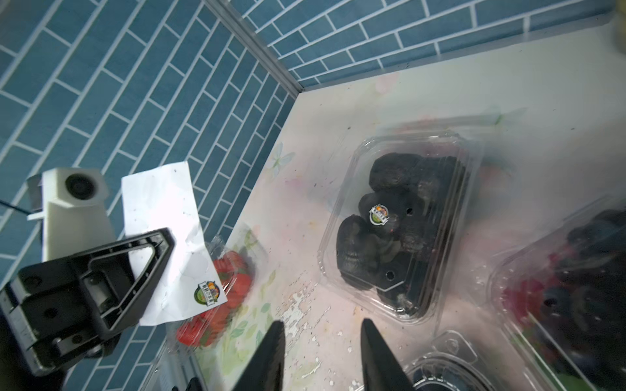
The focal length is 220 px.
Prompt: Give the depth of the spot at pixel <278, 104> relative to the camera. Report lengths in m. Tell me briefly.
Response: Roughly 0.715 m.

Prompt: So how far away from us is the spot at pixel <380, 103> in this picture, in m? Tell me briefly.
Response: Roughly 0.448 m.

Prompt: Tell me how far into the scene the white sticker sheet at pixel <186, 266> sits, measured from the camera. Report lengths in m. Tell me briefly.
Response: It's roughly 0.157 m from the lens.

